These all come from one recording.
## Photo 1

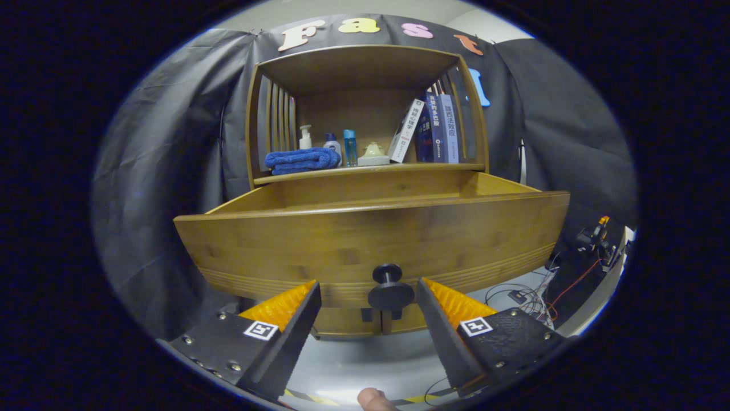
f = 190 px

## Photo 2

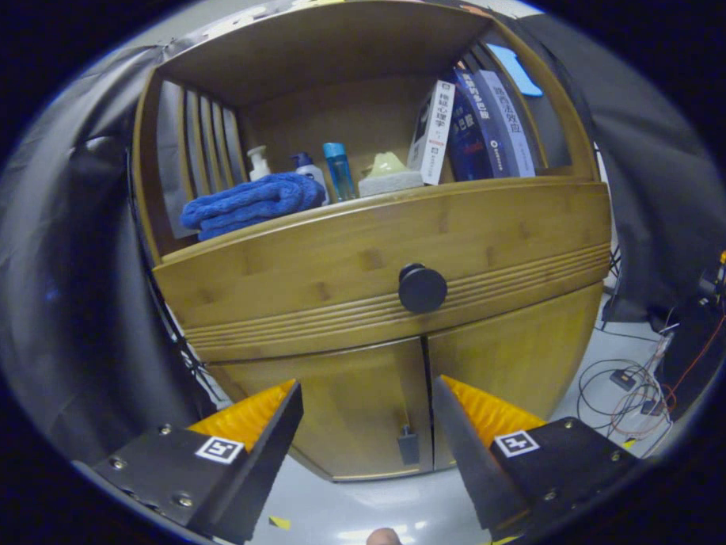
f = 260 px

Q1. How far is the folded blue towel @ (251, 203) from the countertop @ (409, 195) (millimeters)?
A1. 176 millimetres

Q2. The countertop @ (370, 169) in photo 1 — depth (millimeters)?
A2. Its depth is about 358 millimetres.

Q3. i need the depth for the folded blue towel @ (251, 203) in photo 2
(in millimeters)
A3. The depth is 267 millimetres.

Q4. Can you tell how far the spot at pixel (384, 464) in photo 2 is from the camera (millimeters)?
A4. 376 millimetres from the camera.

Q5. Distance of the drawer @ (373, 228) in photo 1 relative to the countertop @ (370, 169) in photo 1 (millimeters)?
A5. The distance is about 251 millimetres.

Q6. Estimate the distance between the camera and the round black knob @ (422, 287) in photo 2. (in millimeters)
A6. Around 200 millimetres.

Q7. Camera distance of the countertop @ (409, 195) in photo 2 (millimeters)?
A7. 211 millimetres from the camera.

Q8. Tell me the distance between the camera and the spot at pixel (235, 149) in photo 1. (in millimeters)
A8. Depth: 617 millimetres.

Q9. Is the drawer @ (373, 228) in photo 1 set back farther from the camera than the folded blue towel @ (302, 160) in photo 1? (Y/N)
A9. N.

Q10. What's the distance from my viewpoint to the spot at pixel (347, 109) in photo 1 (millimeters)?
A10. I'd say 623 millimetres.

